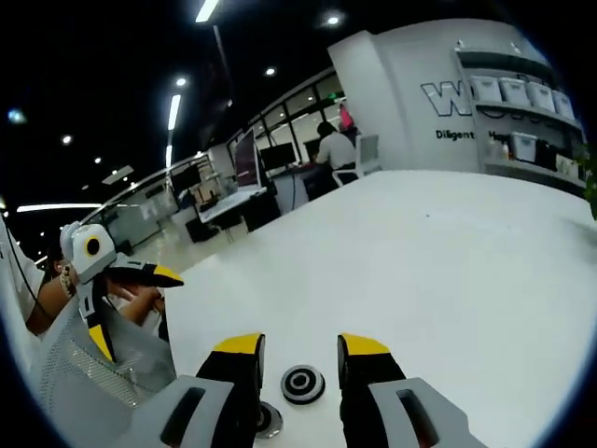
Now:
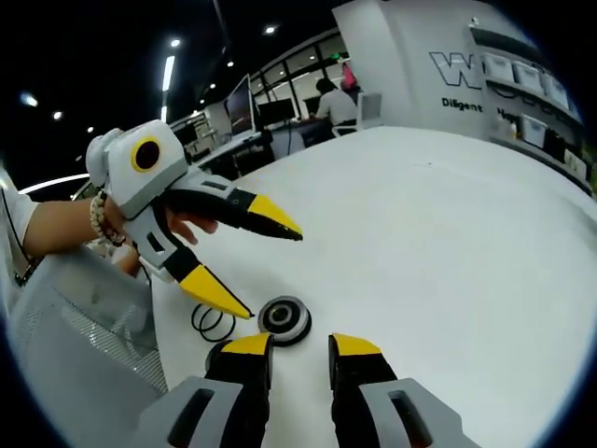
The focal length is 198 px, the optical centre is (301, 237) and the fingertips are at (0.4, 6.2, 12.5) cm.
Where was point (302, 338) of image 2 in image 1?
[318, 397]
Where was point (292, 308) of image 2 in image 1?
[309, 375]
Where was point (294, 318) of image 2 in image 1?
[311, 384]
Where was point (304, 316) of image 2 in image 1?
[319, 381]
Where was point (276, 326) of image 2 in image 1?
[296, 390]
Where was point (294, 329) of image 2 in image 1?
[311, 391]
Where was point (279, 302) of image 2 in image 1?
[298, 370]
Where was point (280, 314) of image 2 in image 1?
[299, 380]
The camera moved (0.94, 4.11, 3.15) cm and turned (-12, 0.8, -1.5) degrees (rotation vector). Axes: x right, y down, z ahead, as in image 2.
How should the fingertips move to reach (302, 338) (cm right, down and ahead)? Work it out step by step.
In image 1: (318, 397)
Lens distortion: too large to triangulate
Depth: about 14.0 cm
Right of the camera: about 0.1 cm
Down from the camera: about 7.8 cm
Offset = (right, down, depth) - fingertips = (0.1, 7.8, 14.0) - (0.4, 6.2, 12.5) = (-0.3, 1.6, 1.5) cm
Between the fingers? maybe
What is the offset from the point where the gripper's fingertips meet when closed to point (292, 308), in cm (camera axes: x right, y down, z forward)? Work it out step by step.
In image 1: (309, 375)
Lens distortion: too large to triangulate
Depth: about 15.0 cm
Right of the camera: about -0.7 cm
Down from the camera: about 5.6 cm
Offset = (right, down, depth) - fingertips = (-0.7, 5.6, 15.0) - (0.4, 6.2, 12.5) = (-1.1, -0.6, 2.5) cm
Between the fingers? no
